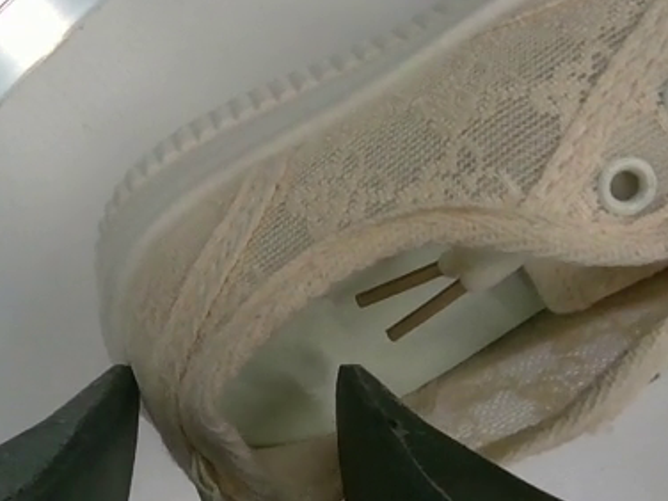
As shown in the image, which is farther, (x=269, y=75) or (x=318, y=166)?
(x=269, y=75)

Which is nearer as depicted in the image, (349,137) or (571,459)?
(349,137)

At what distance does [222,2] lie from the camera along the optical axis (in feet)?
0.777

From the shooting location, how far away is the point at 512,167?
0.133 meters

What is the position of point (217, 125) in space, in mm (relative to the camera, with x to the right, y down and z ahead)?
(-40, -43, 237)

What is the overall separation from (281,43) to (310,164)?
12.9cm

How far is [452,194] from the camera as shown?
130 mm

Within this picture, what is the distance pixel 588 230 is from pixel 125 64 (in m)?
0.157

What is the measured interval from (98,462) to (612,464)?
0.377m

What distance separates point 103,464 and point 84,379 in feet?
0.490

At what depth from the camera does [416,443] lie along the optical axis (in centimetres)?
9.9

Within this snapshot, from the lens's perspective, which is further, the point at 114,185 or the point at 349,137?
the point at 114,185

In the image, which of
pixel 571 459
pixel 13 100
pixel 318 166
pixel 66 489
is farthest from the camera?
pixel 571 459

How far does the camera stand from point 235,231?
0.134 meters

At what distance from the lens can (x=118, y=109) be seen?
22.7 centimetres

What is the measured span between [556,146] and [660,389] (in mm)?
333

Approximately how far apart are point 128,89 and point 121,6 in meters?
0.026

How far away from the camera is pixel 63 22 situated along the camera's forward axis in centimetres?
21.3

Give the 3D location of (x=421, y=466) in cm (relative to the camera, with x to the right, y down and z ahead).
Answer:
(1.1, 2.8, 9.1)

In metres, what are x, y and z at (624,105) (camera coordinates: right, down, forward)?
(0.053, -0.027, 0.137)

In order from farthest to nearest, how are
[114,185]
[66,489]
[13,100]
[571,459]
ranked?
1. [571,459]
2. [114,185]
3. [13,100]
4. [66,489]

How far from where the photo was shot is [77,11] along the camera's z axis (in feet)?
0.703

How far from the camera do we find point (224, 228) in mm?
134
